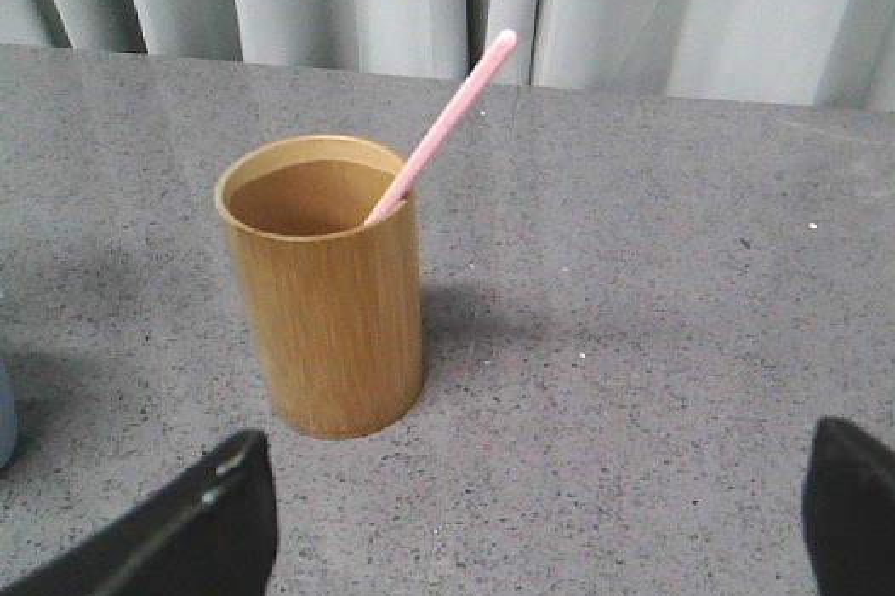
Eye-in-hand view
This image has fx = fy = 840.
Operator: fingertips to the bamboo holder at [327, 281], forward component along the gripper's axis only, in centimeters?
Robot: 22.2 cm
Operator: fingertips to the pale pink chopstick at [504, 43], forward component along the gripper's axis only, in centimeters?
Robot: 21.1 cm
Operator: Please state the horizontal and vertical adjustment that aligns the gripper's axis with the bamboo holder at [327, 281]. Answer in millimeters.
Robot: left 92 mm, then down 60 mm
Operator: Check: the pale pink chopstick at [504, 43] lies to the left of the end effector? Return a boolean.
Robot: true
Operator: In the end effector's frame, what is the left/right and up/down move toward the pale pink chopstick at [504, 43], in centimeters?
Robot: left 1.7 cm, then up 3.7 cm
